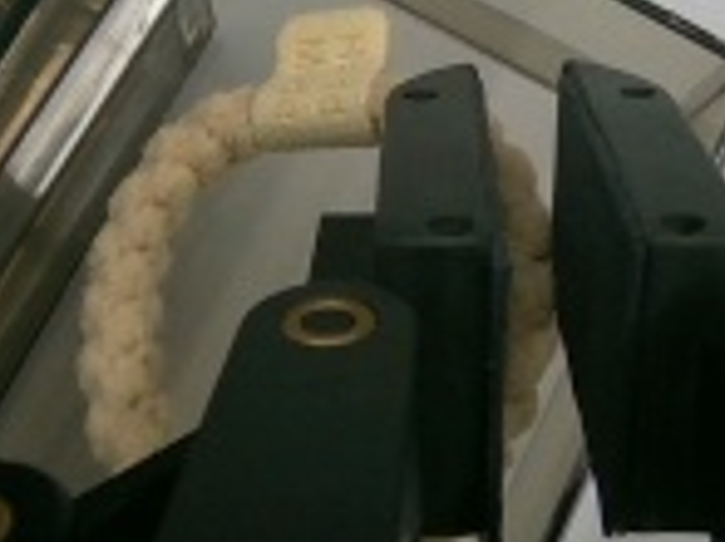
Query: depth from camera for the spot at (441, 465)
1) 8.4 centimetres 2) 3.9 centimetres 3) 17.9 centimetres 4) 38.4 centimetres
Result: 1
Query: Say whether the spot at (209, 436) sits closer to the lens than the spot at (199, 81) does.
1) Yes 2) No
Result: 1
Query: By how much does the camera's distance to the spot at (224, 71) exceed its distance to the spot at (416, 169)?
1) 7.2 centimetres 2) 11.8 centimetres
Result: 2
